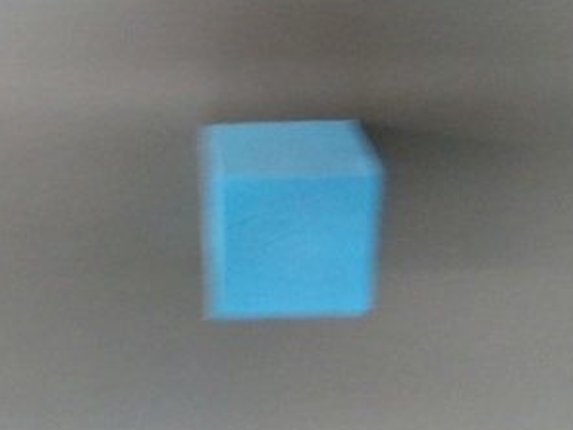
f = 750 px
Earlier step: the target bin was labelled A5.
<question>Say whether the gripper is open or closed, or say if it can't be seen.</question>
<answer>Gripper not visible</answer>
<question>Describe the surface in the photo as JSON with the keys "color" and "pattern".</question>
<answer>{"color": "grey", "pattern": "plain"}</answer>
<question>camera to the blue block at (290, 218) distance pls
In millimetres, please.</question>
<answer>Approx. 242 millimeters.</answer>
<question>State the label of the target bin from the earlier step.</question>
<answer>A5</answer>
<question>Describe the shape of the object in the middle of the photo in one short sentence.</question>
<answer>It is shaped like a cube.</answer>
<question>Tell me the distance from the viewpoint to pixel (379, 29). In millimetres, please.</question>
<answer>Approx. 301 millimeters.</answer>
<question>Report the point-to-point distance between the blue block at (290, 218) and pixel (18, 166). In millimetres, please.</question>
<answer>Approx. 134 millimeters.</answer>
